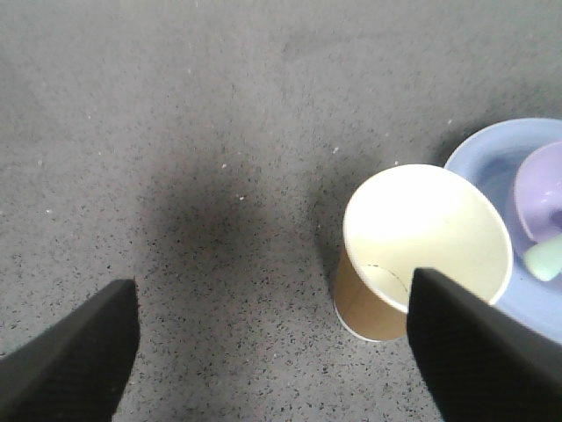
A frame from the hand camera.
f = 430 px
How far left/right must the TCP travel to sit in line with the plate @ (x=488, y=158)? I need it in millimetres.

right: 199 millimetres

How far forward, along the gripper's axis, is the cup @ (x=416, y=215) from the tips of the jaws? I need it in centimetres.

about 14.7 centimetres

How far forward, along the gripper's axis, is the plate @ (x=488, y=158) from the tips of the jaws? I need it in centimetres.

about 27.1 centimetres

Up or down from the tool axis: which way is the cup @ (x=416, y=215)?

down

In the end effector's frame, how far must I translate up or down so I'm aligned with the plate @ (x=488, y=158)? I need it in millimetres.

down: 44 millimetres

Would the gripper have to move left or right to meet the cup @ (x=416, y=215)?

right

